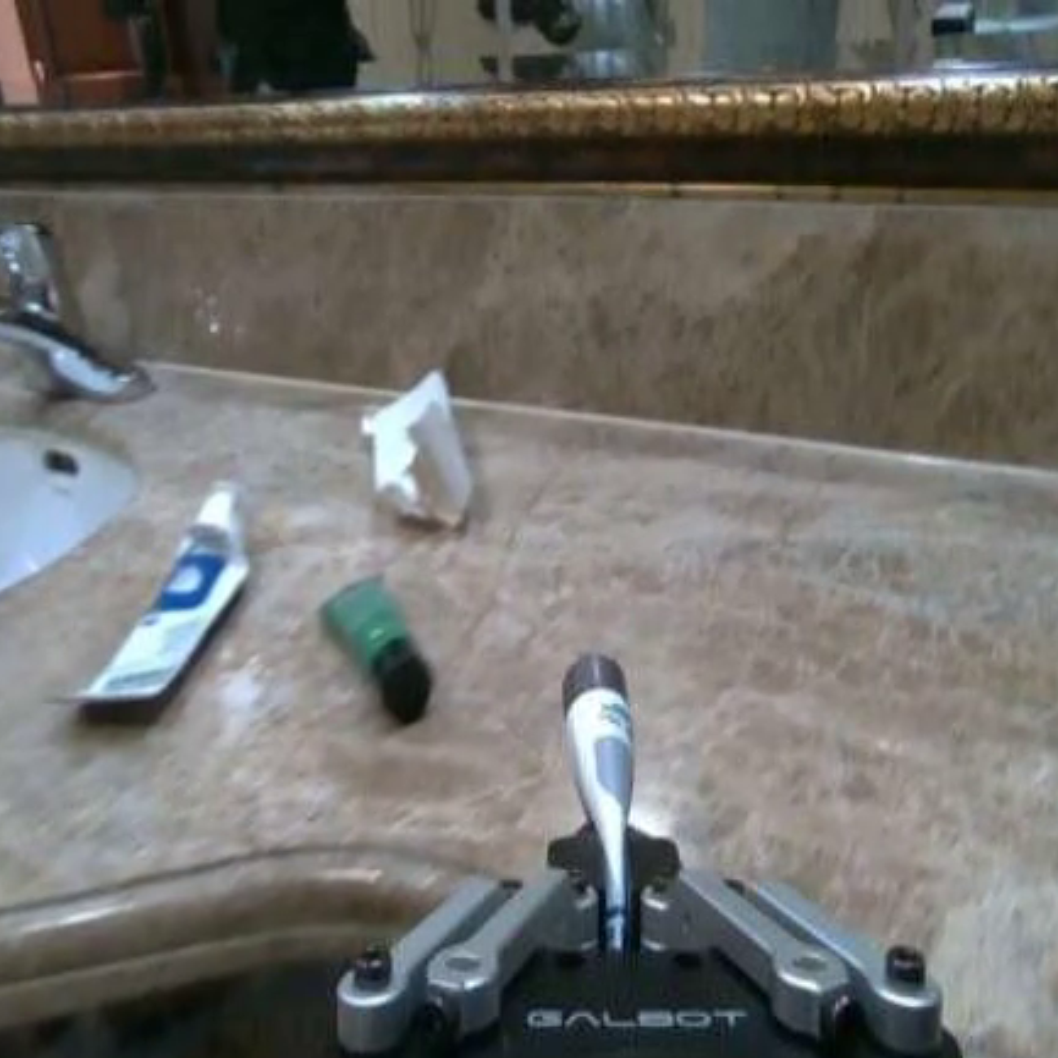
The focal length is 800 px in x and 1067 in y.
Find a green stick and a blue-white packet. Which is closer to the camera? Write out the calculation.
Green stick: at (375, 646), depth ≈ 37.5 cm
Blue-white packet: at (174, 619), depth ≈ 41.8 cm
Compare the depths: 37.5 < 41.8
Closer to the camera: green stick
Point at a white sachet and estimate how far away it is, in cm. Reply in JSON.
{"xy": [419, 450], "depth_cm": 46.4}
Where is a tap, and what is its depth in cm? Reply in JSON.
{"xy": [13, 304], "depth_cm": 67.7}
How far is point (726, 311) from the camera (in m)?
0.56
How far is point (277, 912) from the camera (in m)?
0.30
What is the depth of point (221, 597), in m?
0.43
